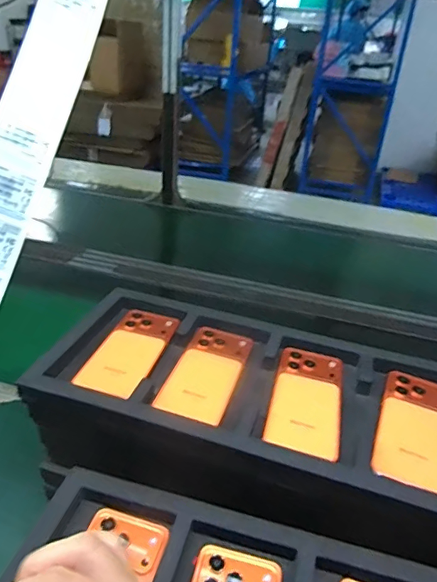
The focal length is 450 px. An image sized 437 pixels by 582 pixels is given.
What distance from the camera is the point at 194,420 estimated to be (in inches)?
18.39

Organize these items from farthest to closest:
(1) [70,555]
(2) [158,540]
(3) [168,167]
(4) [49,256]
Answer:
1. (3) [168,167]
2. (4) [49,256]
3. (2) [158,540]
4. (1) [70,555]

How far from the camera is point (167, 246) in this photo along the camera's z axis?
1699 millimetres

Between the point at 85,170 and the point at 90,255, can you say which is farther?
the point at 85,170

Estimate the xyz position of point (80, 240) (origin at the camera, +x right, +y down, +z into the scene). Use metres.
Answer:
(-0.510, -0.186, 1.665)

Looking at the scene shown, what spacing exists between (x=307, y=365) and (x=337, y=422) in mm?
90

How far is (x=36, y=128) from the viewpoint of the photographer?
324 millimetres

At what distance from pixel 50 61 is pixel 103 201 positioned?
53.09 inches

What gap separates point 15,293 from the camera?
1061 mm

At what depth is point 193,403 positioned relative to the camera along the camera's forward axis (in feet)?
1.598

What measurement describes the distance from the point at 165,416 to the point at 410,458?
24.6 centimetres

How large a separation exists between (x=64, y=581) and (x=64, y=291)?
0.959 metres

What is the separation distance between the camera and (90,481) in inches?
17.90

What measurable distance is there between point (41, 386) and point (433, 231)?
5.523 feet

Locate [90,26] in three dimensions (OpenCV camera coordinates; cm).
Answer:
(-9.6, -19.8, 33.8)

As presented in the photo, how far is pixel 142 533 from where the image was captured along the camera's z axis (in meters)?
0.425

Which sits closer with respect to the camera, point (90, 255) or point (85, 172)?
point (90, 255)

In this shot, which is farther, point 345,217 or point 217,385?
point 345,217

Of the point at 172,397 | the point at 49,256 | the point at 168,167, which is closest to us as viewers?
the point at 172,397

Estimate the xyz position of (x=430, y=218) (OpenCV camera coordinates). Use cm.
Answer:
(84.8, -29.0, 181.0)

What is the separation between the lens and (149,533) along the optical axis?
42.6cm

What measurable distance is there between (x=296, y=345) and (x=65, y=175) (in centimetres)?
149.5

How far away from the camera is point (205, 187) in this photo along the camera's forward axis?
2.020 metres
